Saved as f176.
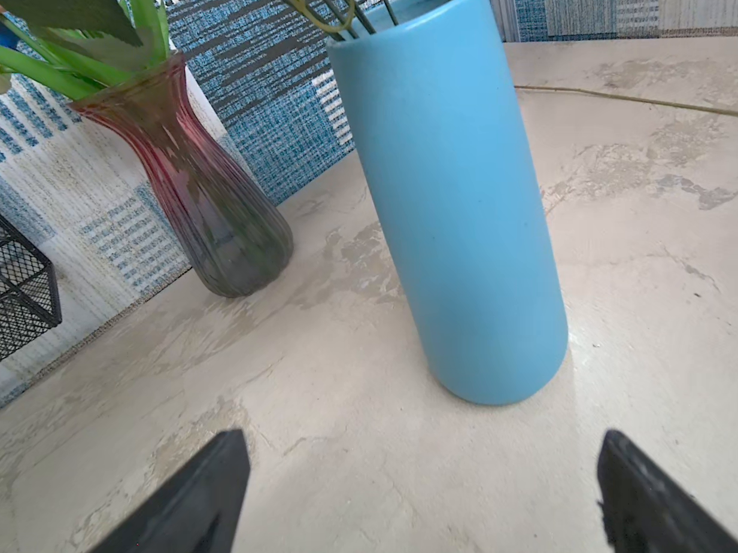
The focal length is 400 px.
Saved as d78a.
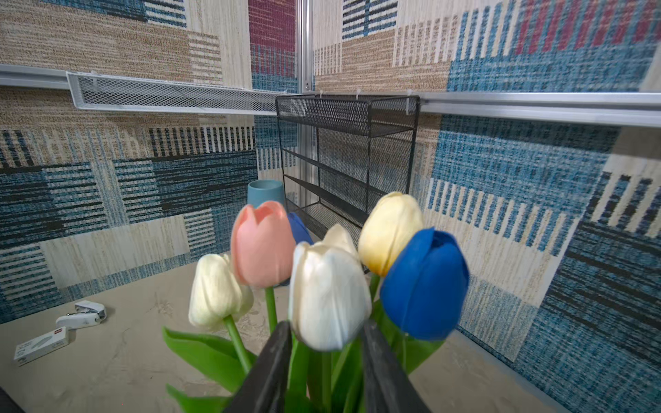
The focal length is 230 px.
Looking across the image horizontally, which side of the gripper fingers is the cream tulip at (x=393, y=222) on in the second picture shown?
right

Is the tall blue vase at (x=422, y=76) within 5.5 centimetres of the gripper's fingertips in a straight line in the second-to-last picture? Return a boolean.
false

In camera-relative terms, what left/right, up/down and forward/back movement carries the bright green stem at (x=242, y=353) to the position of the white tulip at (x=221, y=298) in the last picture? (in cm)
left: 1.2, up: 2.6, forward: 0.2

